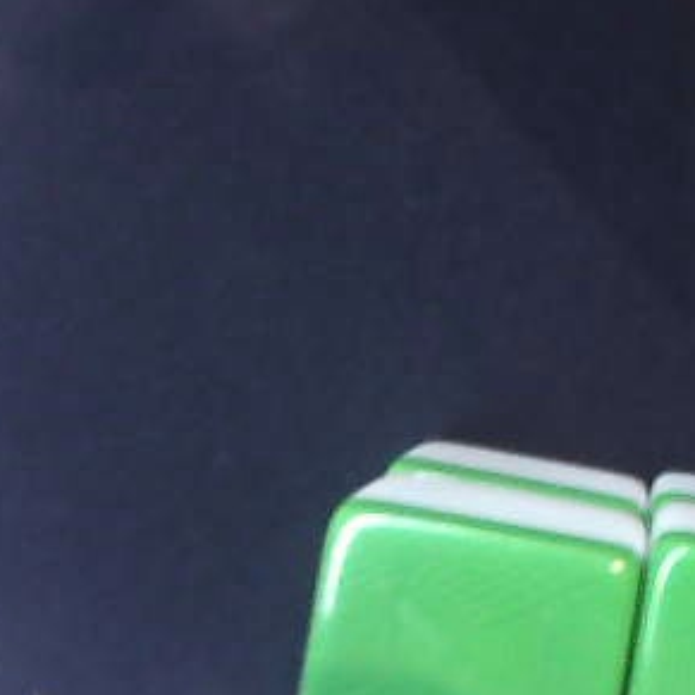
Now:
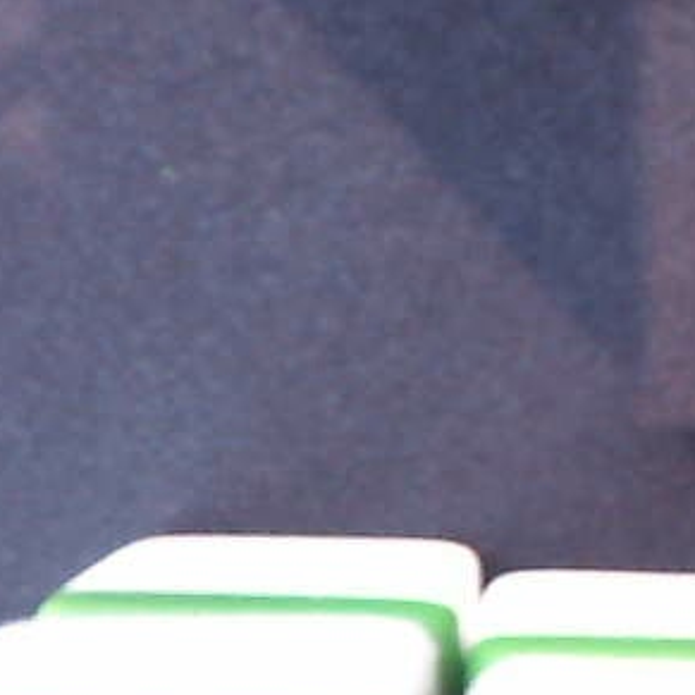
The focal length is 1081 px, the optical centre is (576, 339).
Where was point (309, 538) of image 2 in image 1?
[476, 447]
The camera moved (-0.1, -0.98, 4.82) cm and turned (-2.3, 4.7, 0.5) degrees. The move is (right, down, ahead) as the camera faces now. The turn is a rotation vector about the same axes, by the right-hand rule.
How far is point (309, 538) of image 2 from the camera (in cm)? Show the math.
Match in image 1: (476, 447)
Lens distortion: small
Without the rotation = (476, 447) rotated by (2.3, -4.7, -0.5) degrees = (387, 406)
Shift in y = 406 − 538 = -132 px
Pixels from centre = 406 − 339 = 67 px
Depth = (focal length × move down − pixels from centre × move ahead) ÷ shift = (1081 × (-0.98) − 67 × 4.82) ÷ (-132) = (-1059.38 − 322.94) ÷ (-132) = -1382.32 ÷ (-132) = 10.5 cm
